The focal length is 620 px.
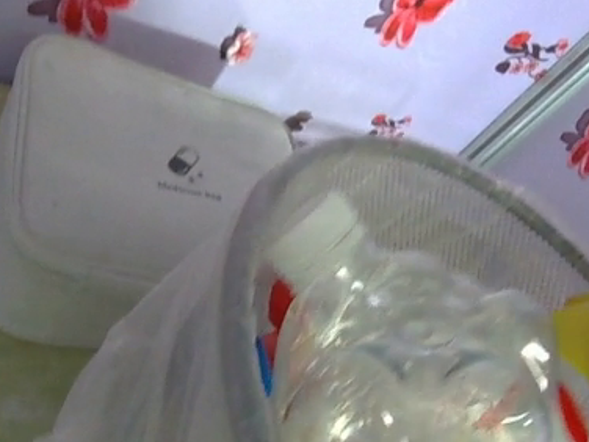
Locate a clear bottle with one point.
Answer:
[415,405]

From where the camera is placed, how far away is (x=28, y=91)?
0.437m

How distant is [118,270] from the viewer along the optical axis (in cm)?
39.1

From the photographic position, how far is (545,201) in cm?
85.9

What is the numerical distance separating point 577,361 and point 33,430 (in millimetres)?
326

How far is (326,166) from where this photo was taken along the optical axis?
248 mm

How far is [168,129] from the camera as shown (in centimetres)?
50.2

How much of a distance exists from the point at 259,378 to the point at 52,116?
341 millimetres

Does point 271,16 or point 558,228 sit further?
point 271,16

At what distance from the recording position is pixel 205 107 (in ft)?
1.801

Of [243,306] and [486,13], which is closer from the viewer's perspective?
[243,306]

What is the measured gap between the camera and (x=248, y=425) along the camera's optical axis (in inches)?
5.82

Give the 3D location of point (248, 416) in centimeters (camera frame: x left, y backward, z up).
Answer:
(1.1, -14.9, -4.8)

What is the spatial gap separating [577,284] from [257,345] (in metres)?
0.224

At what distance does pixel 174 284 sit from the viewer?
216 mm

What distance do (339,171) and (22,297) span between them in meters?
0.239

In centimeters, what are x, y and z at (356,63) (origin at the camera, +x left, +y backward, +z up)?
(-7.1, -71.4, 18.0)

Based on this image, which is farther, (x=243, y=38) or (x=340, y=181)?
(x=243, y=38)
